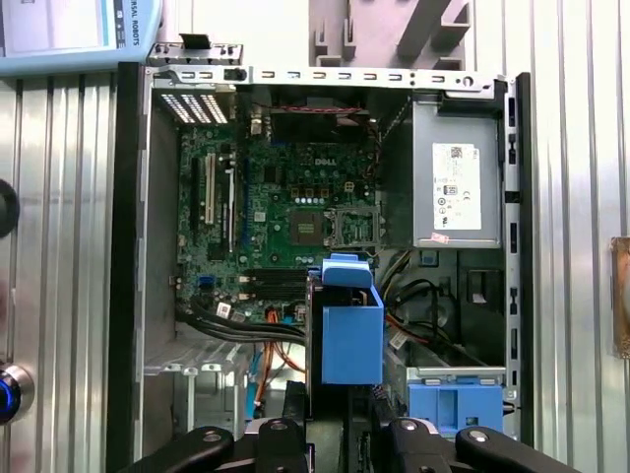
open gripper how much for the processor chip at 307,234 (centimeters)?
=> 3.9 cm
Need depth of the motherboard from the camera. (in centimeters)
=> 48.4 cm
